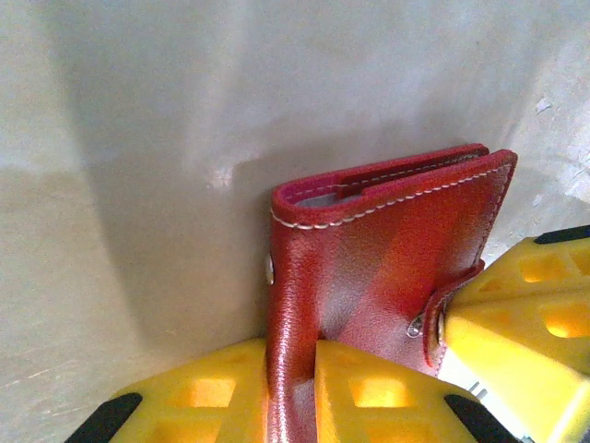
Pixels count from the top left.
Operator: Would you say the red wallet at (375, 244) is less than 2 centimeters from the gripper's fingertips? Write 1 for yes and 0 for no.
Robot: 0
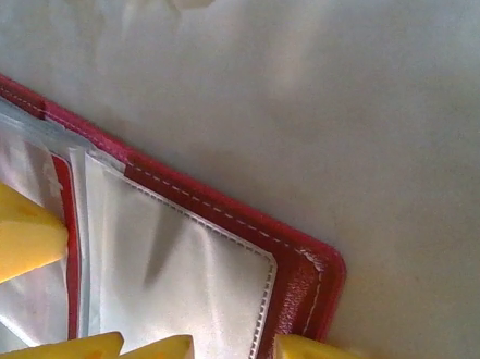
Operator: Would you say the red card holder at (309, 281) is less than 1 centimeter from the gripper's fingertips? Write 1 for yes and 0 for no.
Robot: 0
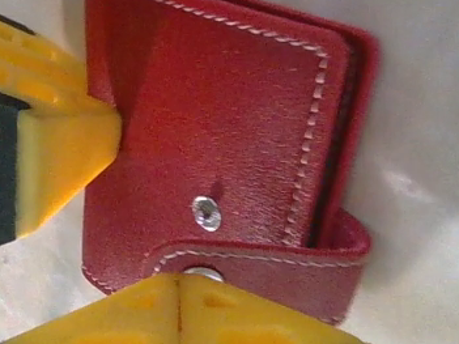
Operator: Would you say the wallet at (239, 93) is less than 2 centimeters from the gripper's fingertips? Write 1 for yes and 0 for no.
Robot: 0
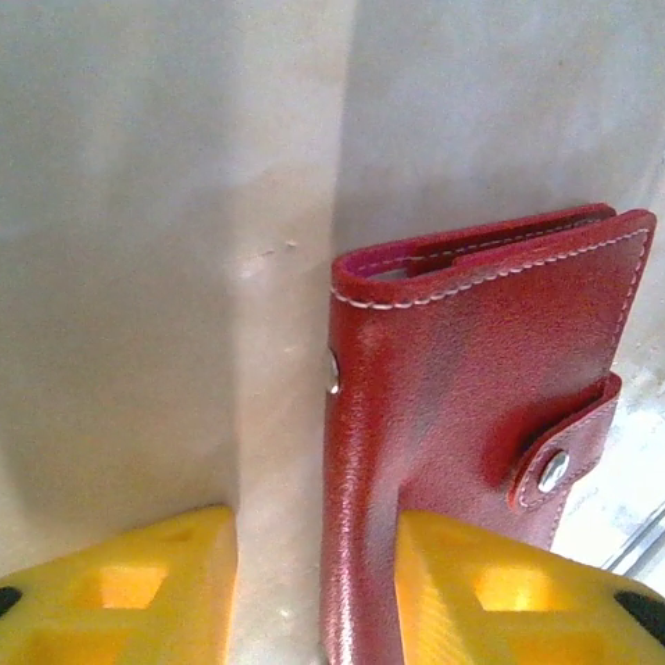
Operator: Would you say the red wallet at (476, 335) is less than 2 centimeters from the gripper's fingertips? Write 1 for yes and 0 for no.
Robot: 0
